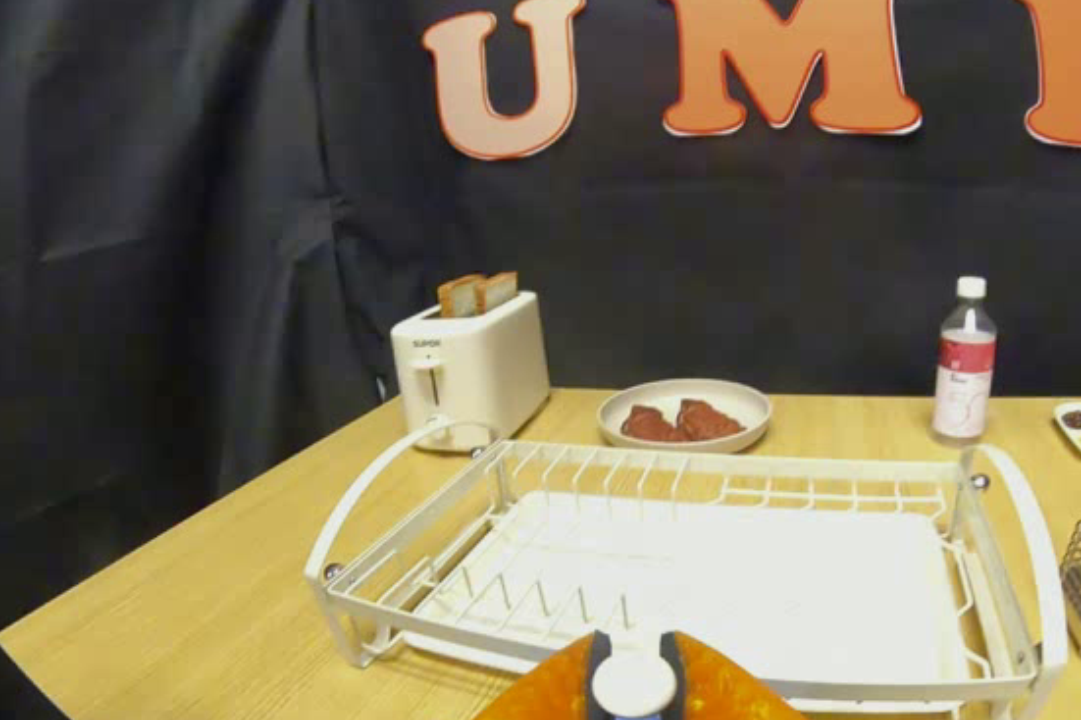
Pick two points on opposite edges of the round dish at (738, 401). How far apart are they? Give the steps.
Physical size ≈ 19.1 cm
Edges: (599, 415), (770, 415)
Size in pixels = 770 - 599 = 171 px
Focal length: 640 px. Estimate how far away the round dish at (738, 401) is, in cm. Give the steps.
Distance from the camera = focal length × physical size / size in pixels = 640 × 19.1 / 171 = 71.5 cm
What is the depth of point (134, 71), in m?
0.59
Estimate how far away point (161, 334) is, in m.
0.72
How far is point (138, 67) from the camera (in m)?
0.59
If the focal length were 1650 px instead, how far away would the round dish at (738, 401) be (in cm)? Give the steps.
Distance from the camera = focal length × physical size / size in pixels = 1650 × 19.1 / 171 = 184.3 cm
